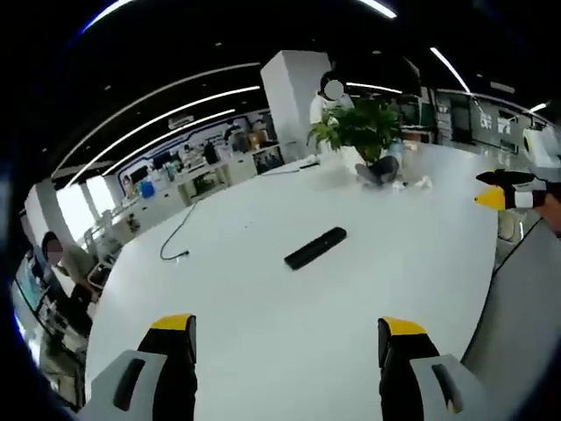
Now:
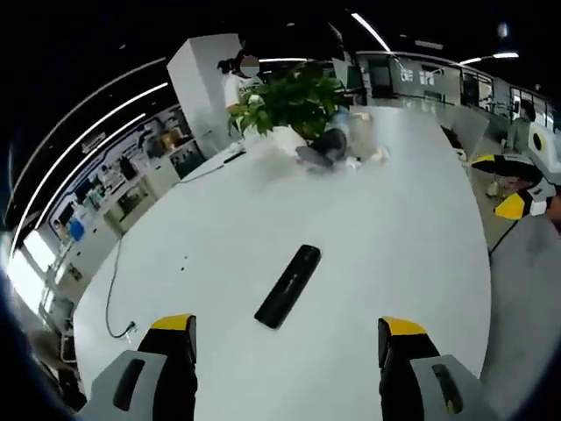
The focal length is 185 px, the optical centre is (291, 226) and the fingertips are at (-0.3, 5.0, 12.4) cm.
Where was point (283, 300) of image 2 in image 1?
[308, 255]
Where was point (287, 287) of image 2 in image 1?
[315, 247]
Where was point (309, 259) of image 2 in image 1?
[338, 236]
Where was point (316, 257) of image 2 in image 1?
[342, 236]
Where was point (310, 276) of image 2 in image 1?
[334, 246]
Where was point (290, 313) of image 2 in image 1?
[310, 263]
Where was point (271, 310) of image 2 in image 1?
[297, 258]
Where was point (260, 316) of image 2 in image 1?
[288, 260]
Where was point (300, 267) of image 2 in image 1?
[329, 238]
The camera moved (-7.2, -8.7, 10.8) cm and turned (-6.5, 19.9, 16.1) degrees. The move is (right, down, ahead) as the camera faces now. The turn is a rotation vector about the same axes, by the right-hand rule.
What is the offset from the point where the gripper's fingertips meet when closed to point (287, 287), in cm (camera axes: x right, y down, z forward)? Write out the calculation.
In image 1: (315, 247)
Lens distortion: small
Corrected for the turn = (315, 247) rotated by (6.5, -19.9, -16.1) degrees = (253, 228)
Disparity in y = 228 - 287 = -59 px
Pixels from centre = 228 - 226 = 2 px
Depth = (focal length · move down - pixels from centre · move ahead) / disparity = (185 · (-8.7) - 2 · 10.8) / (-59) = (-1609.5 - 21.6) / (-59) = -1631.1 / (-59) = 27.6 cm
Right of the camera ≈ -0.5 cm
Down from the camera ≈ 9.4 cm
From the fingertips = (right, down, depth) - fingertips = (-0.5, 9.4, 27.6) - (-0.3, 5.0, 12.4) = (-0.2, 4.4, 15.2) cm
Is that point where the fingertips would close? no
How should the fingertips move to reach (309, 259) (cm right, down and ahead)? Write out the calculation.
In image 1: (338, 236)
Lens distortion: small
Corrected for the turn = (338, 236) rotated by (6.5, -19.9, -16.1) degrees = (271, 211)
Disparity in y = 211 - 259 = -48 px
Pixels from centre = 211 - 226 = -15 px
Depth = (focal length · move down - pixels from centre · move ahead) / disparity = (185 · (-8.7) - (-15) · 10.8) / (-48) = (-1609.5 - (-162)) / (-48) = -1447.5 / (-48) = 30.2 cm
Right of the camera ≈ 3.1 cm
Down from the camera ≈ 5.4 cm
From the fingertips = (right, down, depth) - fingertips = (3.1, 5.4, 30.2) - (-0.3, 5.0, 12.4) = (3.4, 0.4, 17.8) cm
Is that point where the fingertips would close? no
